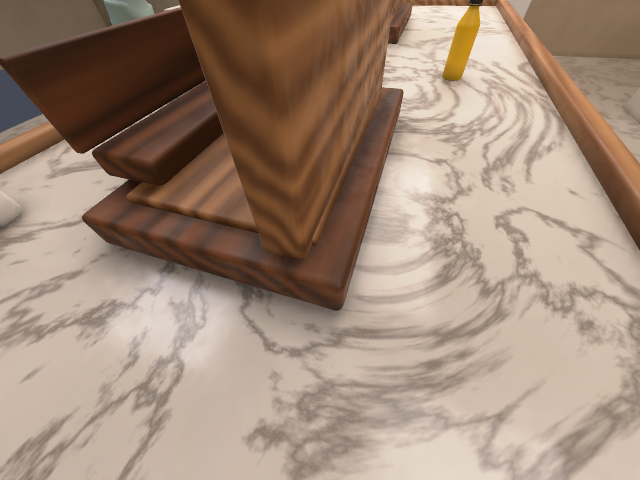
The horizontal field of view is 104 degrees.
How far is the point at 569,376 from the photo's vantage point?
227mm

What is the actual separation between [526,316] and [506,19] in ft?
4.780

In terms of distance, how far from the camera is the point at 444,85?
26.35 inches

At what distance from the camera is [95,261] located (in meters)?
0.332

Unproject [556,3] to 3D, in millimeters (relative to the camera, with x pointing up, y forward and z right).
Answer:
(2682, 2837, 2682)

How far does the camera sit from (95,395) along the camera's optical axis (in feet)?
0.759

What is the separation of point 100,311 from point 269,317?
0.641ft

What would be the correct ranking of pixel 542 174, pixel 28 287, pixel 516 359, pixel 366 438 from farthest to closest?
pixel 542 174 → pixel 28 287 → pixel 516 359 → pixel 366 438

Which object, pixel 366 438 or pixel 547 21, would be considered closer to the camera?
pixel 366 438

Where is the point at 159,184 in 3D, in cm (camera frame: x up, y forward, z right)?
(7.2, 32.4, -20.8)

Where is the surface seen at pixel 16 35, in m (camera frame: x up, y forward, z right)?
(3.035, 3.713, -4.504)

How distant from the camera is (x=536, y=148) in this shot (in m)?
0.462

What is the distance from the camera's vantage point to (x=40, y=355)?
0.256 m

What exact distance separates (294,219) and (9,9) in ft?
21.294

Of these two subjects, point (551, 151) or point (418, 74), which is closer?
point (551, 151)

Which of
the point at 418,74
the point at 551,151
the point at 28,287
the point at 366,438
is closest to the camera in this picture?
the point at 366,438

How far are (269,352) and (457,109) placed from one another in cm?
64.1

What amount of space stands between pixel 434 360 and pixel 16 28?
660.2 cm

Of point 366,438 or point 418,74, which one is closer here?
point 366,438

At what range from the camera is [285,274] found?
24.7 centimetres

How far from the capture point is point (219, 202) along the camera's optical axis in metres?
0.300

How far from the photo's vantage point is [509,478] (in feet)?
0.611

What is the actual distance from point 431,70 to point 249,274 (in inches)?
32.67
